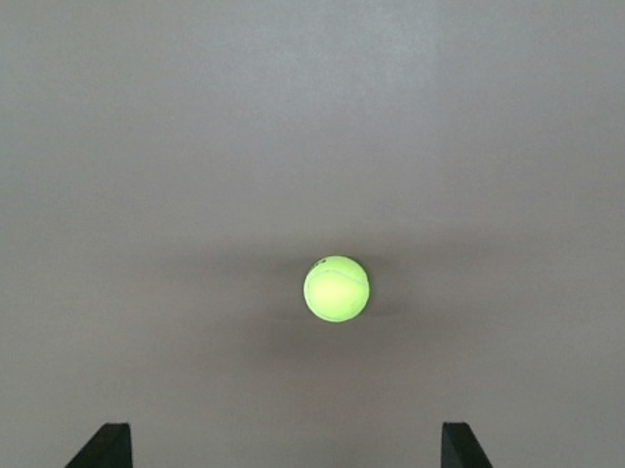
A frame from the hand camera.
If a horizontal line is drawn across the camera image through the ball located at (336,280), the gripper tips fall below it.
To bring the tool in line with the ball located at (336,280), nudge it right.
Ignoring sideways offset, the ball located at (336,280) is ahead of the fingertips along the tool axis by 13 inches.
